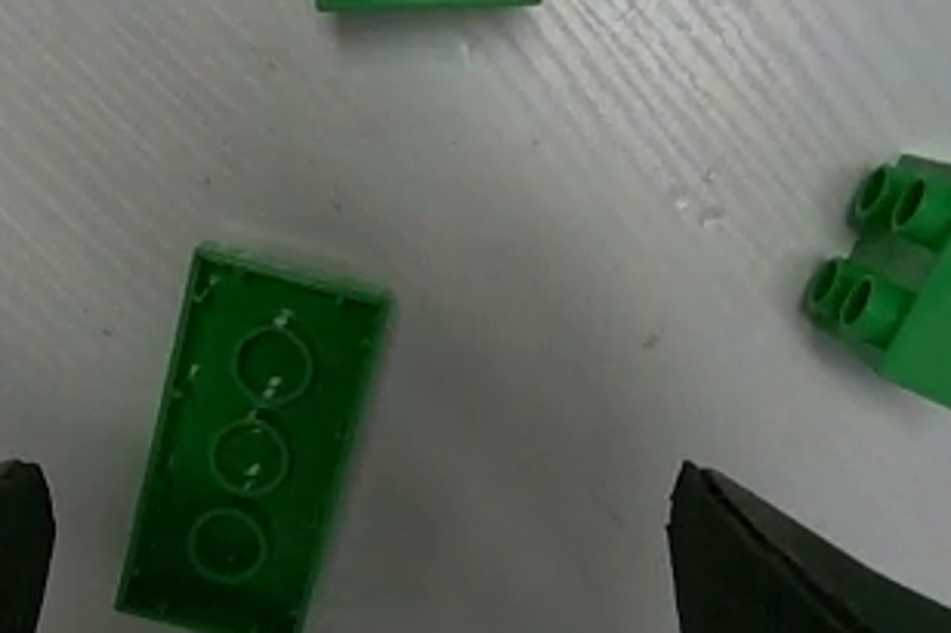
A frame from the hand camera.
Would moving the green brick @ (946, 294) a bit to the right, as the camera sees it, bring it sideways closer to the dark green lego @ (273, 341)?
no
Picture this frame reflected across its vertical center line. On which side of the dark green lego @ (273, 341), left or right, does the green brick @ (946, 294) land?
left
